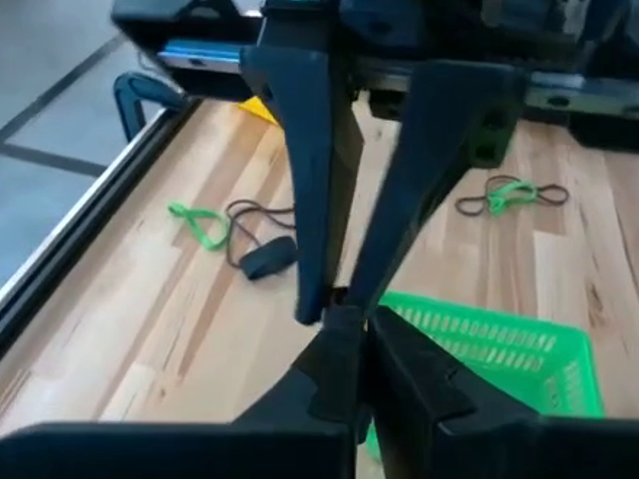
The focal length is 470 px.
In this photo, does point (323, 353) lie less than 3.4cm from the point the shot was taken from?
no
